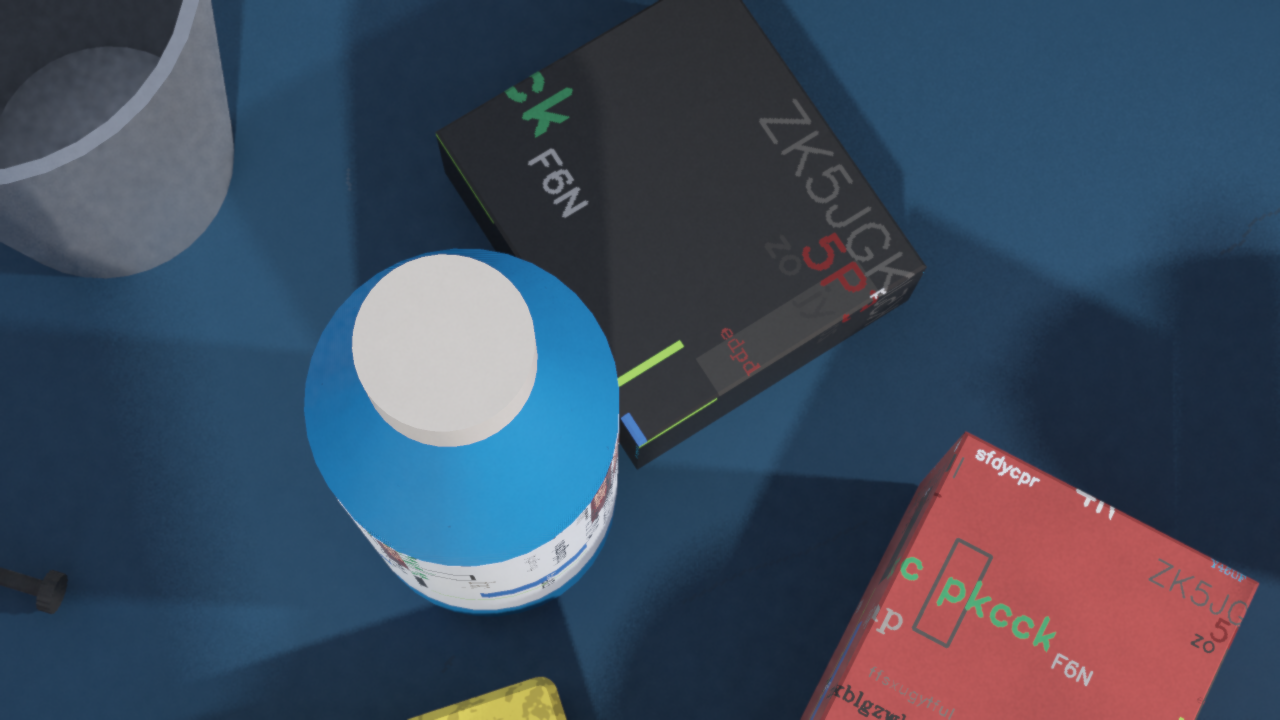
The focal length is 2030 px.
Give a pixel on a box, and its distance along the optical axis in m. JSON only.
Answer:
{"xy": [684, 211], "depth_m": 0.460}

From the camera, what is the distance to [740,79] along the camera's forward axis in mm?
468

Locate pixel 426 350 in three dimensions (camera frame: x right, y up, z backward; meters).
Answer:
(-0.035, 0.002, -0.334)

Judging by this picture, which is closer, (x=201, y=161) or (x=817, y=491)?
(x=201, y=161)

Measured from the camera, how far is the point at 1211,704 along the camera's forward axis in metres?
0.467

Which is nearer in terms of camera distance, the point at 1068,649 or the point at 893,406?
the point at 1068,649

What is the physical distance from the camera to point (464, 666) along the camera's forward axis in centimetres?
46.6

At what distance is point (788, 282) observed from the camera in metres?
0.457

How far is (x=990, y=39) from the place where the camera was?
0.504 meters

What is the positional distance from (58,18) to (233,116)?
0.152ft

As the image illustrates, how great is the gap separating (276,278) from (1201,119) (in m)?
0.229

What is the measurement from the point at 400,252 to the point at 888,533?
134 mm

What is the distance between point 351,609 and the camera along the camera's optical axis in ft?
1.537

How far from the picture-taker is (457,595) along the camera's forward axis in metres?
0.432

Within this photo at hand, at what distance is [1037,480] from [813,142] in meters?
0.099

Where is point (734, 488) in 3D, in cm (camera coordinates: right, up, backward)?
(2.2, -3.0, -47.7)

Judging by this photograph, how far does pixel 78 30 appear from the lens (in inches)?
19.16

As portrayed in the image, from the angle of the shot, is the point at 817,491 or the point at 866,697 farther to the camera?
the point at 817,491
